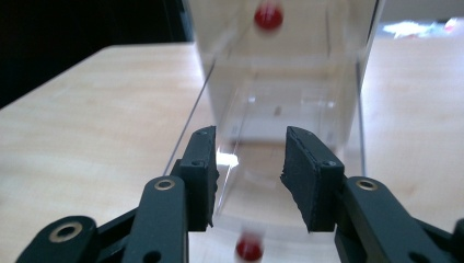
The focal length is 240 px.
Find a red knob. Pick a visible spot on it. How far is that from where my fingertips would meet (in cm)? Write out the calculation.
Where the fingertips would meet: at (250, 145), depth ≈ 11.2 cm
Red knob: at (248, 248), depth ≈ 17.3 cm
Ahead = object depth - fingertip depth = 17.3 - 11.2 = 6.1 cm
Right of the fingertips ≈ 0.4 cm
Down from the fingertips ≈ 7.9 cm
Straight-line distance = sqrt(ahead^2 + right^2 + down^2) = sqrt(6.1^2 + 0.4^2 + 7.9^2) = 10.0 cm
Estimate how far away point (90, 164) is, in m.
0.269
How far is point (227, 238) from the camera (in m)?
0.181
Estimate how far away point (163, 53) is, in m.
0.507
